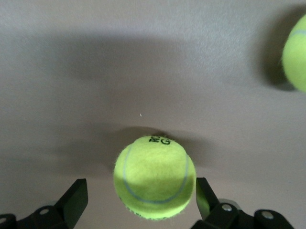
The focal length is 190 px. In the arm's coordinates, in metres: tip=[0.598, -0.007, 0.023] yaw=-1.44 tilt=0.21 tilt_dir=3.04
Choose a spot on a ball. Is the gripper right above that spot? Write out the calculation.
Ball: pixel (154, 177)
Spot straight below the gripper: (141, 182)
Gap right in the image: about 0.012 m
Gap up in the image: about 0.029 m
Image right, in the arm's axes = (cos(yaw), sin(yaw)) = (cos(-1.44), sin(-1.44)) = (0.130, -0.991)
Image up, in the arm's axes = (-sin(yaw), cos(yaw)) = (0.991, 0.130)
Move = gap right * image right + gap up * image up = 0.012 * (0.130, -0.991) + 0.029 * (0.991, 0.130) = (0.030, -0.008) m
New position = tip + move = (0.598, -0.007) + (0.030, -0.008) = (0.628, -0.015) m
Distance to move = sqrt(0.030^2 + (-0.008)^2) = 0.031 m
Lined up (within 0.02 m)? 0.031 >= 0.02, so no
